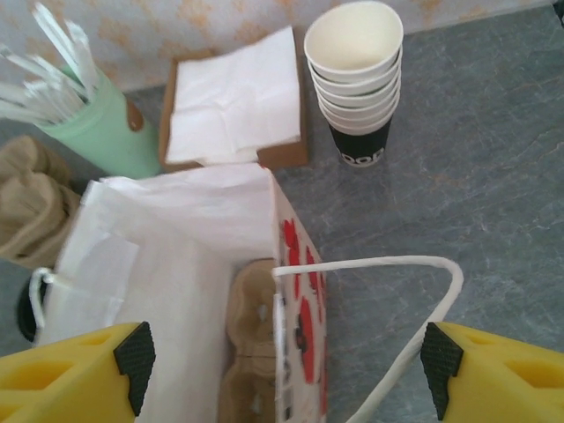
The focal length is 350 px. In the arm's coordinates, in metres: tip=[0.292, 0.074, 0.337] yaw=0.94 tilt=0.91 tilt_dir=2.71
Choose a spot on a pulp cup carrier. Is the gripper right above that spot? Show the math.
Pulp cup carrier: pixel (255, 334)
Spot straight below the gripper: (359, 357)
Offset right in the image ≈ -0.109 m
Offset up in the image ≈ 0.024 m
Image right, in the arm's axes = (cos(yaw), sin(yaw)) = (cos(0.94), sin(0.94)) = (0.590, 0.808)
Image up, in the arm's axes = (-sin(yaw), cos(yaw)) = (-0.808, 0.590)
Move = offset right · image right + offset up · image up = -0.109 · (0.590, 0.808) + 0.024 · (-0.808, 0.590) = (-0.084, -0.074) m
Goal = tip + move = (0.292, 0.074) + (-0.084, -0.074) = (0.208, 0.000) m
Length of the move = √((-0.084)² + (-0.074)²) = 0.112 m
Lined up (within 0.02 m)? 0.112 ≥ 0.02, so no
